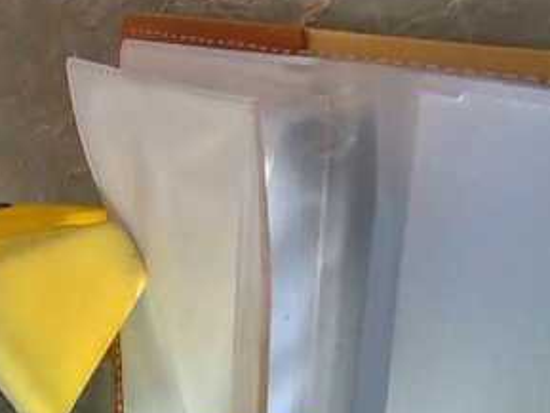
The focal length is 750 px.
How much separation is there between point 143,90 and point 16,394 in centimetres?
5.7

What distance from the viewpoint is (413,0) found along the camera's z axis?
0.105m

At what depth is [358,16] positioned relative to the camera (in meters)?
0.113

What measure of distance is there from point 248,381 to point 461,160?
2.12 inches

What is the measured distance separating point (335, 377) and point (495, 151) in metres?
0.047

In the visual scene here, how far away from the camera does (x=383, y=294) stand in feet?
0.355

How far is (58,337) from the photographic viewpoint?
13.0 centimetres

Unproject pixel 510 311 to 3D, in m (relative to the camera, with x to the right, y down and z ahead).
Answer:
(0.029, 0.013, 0.091)

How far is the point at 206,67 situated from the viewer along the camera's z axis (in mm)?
138

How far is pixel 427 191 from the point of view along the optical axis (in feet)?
0.327

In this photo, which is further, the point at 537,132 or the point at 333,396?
the point at 333,396

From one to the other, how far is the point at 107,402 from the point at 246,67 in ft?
0.348

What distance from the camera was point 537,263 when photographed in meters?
0.086

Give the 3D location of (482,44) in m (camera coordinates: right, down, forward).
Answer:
(0.027, -0.021, 0.097)

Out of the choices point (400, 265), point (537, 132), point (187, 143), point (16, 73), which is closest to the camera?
point (537, 132)

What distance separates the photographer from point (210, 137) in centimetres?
12.3

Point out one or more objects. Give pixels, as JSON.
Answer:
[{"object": "clear pocket leaf", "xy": [263, 282]}]

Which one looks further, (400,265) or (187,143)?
(187,143)
